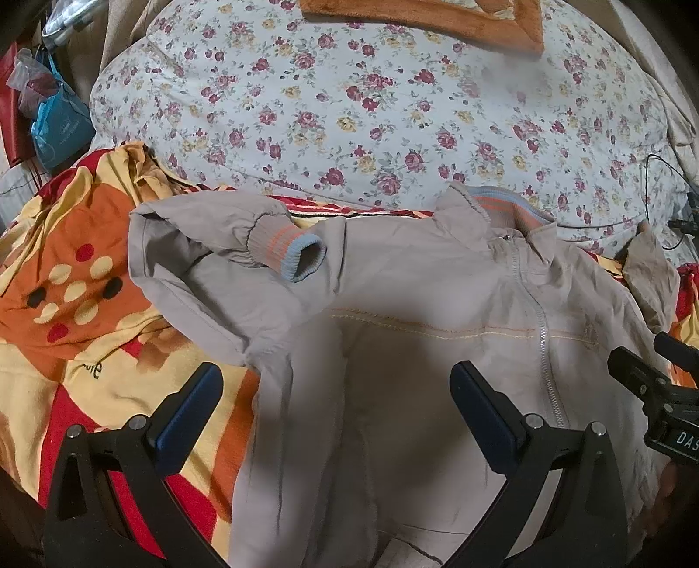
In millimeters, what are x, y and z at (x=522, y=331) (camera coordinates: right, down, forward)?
(163, 39, 197)

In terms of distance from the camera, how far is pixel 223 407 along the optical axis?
0.163 m

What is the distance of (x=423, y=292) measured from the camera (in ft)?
0.722

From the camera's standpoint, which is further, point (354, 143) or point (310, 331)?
point (354, 143)

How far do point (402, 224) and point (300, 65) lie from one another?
29.6 cm

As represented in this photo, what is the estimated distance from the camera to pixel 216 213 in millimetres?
209

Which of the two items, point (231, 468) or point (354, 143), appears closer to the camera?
point (231, 468)

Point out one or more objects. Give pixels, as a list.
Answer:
- blanket [79,305]

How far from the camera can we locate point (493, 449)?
6.4cm

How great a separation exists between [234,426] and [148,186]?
35.6 cm

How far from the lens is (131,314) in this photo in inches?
8.60

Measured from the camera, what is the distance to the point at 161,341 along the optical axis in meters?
0.205

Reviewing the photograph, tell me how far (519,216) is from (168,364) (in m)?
0.433

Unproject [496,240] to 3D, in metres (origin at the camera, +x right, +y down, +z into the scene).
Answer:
(0.202, -0.060, 0.299)

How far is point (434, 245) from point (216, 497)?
11.72 inches

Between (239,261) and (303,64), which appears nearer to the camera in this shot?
(239,261)

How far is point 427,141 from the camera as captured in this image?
316 mm

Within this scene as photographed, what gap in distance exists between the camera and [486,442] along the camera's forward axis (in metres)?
0.069
